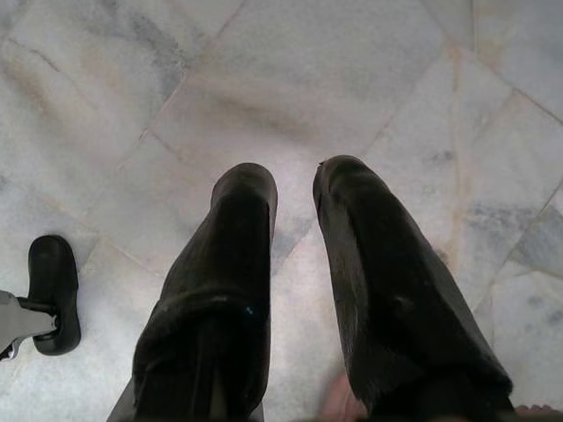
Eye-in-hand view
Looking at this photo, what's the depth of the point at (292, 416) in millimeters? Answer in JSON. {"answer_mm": 686}
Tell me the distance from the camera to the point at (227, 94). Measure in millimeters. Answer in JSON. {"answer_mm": 664}
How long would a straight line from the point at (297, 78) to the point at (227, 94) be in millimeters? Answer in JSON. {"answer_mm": 126}
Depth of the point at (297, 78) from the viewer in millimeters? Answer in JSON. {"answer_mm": 671}
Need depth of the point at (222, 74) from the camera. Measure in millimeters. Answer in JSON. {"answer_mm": 664}
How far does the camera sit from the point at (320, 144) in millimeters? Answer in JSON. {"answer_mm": 675}
